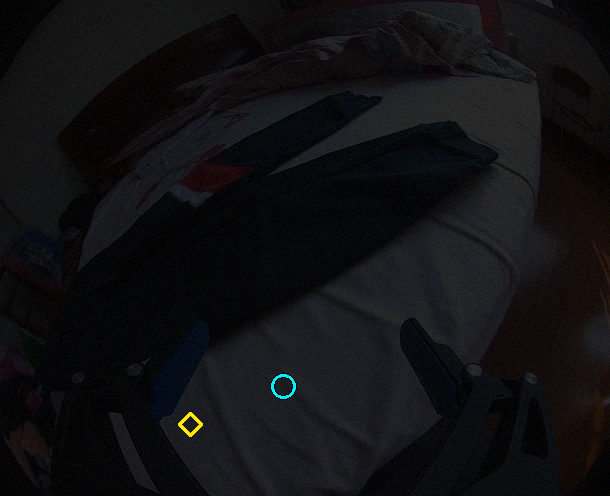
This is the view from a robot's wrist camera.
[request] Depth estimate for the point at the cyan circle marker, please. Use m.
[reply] Approximately 0.172 m.
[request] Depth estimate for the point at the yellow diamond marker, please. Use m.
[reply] Approximately 0.167 m.
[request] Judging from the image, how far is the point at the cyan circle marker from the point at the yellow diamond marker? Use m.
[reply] Approximately 0.112 m.
